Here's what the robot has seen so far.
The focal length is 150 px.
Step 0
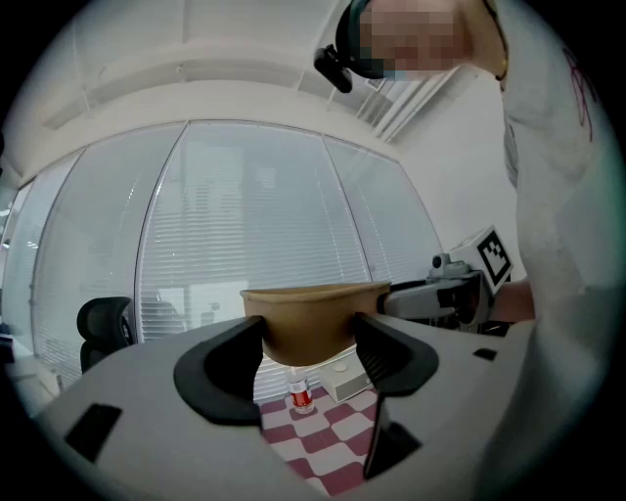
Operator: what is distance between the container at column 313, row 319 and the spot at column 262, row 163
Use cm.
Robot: 90.7 centimetres
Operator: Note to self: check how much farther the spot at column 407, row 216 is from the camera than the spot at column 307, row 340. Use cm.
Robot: 104.4 centimetres
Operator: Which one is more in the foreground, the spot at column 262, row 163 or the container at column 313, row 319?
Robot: The container at column 313, row 319
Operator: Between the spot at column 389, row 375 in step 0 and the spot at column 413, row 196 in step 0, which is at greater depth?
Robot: The spot at column 413, row 196 in step 0
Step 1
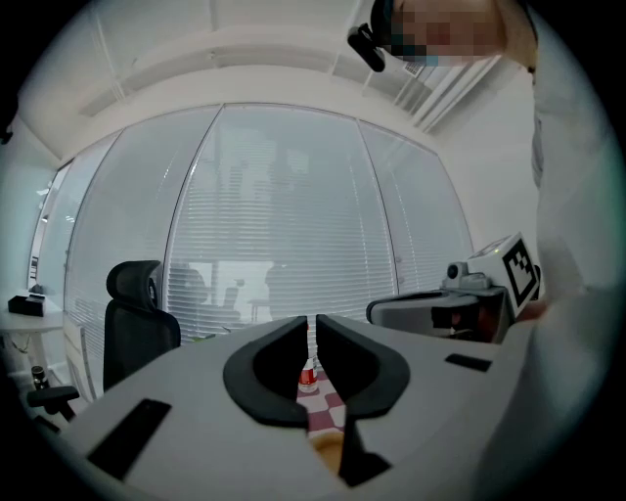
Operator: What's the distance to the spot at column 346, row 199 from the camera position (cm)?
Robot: 74.0 centimetres
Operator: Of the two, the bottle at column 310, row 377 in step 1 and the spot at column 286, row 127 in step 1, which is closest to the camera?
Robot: The bottle at column 310, row 377 in step 1
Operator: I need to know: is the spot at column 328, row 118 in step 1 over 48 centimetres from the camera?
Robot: Yes
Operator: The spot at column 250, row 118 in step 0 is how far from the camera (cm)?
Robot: 84.9 centimetres
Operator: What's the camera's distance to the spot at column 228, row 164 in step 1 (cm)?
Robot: 63.8 centimetres
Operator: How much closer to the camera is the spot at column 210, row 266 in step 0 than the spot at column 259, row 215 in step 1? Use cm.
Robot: 11.1 centimetres
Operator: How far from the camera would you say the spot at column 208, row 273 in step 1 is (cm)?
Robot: 51.8 centimetres
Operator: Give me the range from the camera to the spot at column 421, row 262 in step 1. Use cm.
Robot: 75.9 centimetres
